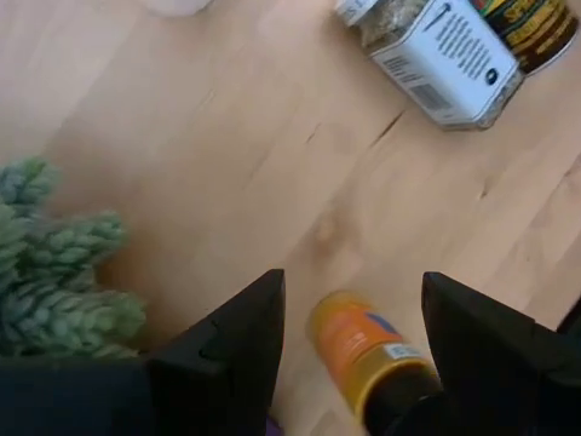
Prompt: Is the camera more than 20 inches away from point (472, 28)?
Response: no

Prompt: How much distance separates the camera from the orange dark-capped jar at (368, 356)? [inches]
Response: Maybe 7.7 inches.

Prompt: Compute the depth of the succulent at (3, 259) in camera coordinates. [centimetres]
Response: 12.7 centimetres or so.

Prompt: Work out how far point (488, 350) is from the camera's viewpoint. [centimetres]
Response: Looks like 7.0 centimetres.

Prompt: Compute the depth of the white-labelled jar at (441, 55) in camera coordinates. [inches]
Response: That's 7.9 inches.

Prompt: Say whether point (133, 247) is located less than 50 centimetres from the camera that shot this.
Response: yes

